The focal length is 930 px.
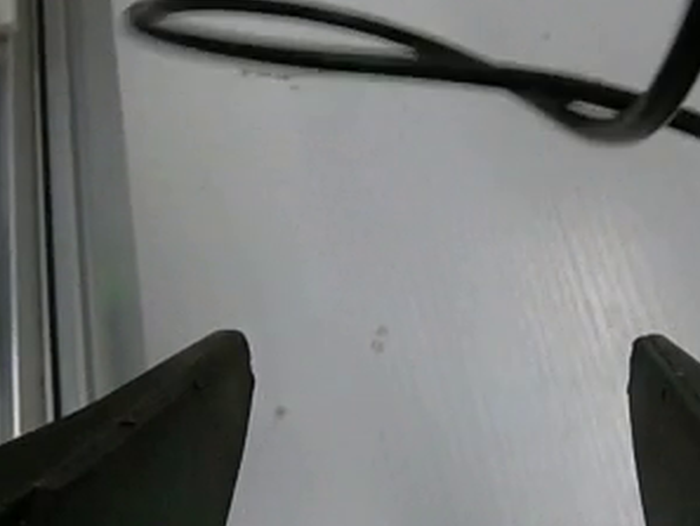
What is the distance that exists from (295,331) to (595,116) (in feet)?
0.42

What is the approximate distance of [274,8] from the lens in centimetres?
38.3

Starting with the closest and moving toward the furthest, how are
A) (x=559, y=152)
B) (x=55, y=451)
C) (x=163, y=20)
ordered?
(x=55, y=451) → (x=559, y=152) → (x=163, y=20)

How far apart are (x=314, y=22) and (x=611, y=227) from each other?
0.15m

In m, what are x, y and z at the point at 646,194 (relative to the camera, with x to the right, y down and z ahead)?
(0.100, -0.023, 0.303)

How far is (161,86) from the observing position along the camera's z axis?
1.287 feet

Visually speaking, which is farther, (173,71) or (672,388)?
(173,71)

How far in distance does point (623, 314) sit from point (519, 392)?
4.1 cm

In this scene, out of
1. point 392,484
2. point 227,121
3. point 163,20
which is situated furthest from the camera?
point 163,20

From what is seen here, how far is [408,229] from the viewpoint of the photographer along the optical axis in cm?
32.6

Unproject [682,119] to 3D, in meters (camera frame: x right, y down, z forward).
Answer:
(0.116, -0.050, 0.311)

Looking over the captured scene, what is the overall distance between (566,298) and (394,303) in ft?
0.19

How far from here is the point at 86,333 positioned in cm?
35.5

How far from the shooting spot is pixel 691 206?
29.6 cm

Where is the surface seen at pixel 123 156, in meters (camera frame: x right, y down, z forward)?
(-0.090, -0.043, 0.388)

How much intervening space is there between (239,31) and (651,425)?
30.2 centimetres

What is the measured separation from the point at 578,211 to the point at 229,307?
12.7 cm

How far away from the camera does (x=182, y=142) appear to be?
376mm

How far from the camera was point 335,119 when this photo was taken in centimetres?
35.7

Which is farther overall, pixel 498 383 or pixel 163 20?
pixel 163 20

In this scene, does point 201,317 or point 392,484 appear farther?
point 201,317

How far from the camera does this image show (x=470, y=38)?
353 millimetres

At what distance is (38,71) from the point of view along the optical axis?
1.407ft
